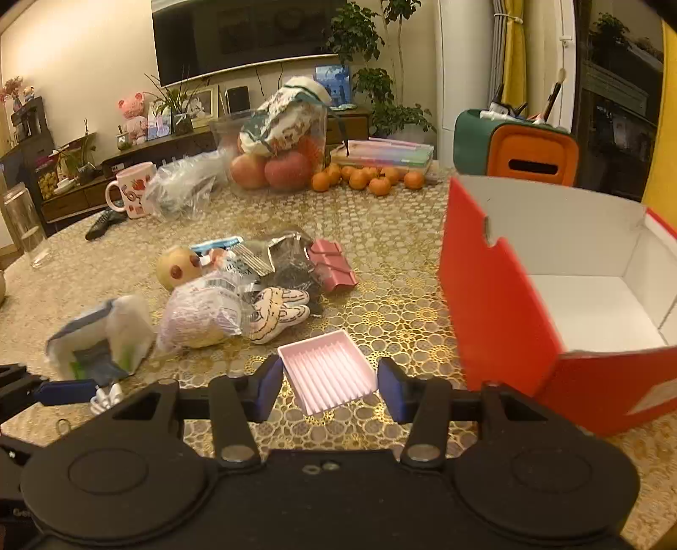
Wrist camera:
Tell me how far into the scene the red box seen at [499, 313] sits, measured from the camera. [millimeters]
158 mm.
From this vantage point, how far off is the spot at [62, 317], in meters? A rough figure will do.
0.30 m.
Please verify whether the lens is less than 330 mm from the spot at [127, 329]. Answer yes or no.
Yes.
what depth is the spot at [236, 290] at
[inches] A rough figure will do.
10 in.
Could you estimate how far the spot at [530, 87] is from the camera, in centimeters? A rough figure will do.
107 cm.
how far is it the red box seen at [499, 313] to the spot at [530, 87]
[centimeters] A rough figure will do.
160 cm.
